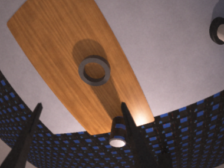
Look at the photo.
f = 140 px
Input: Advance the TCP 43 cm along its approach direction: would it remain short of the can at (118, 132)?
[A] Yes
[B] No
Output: B
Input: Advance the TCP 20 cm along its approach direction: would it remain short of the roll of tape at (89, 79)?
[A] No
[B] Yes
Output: B
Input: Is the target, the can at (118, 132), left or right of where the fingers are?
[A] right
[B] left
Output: A
